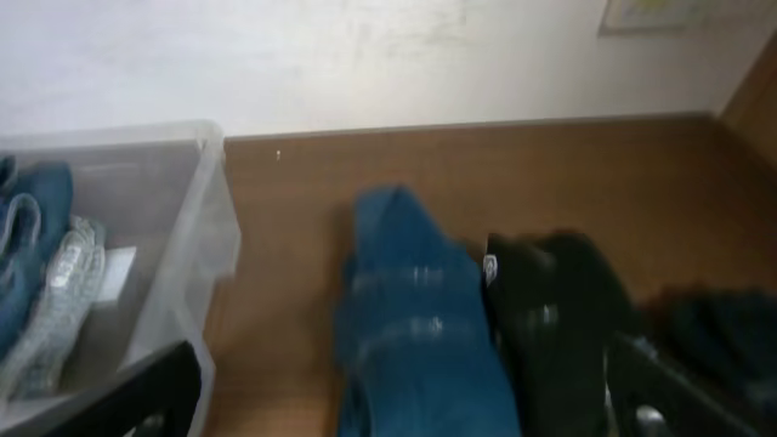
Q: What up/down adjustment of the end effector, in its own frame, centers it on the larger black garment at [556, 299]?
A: 129 mm down
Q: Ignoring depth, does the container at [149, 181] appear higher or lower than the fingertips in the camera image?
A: higher
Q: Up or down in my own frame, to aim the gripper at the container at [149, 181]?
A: down
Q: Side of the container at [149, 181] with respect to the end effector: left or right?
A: left
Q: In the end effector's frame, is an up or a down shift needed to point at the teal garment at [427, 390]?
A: down
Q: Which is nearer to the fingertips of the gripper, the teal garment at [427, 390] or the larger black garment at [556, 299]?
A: the teal garment
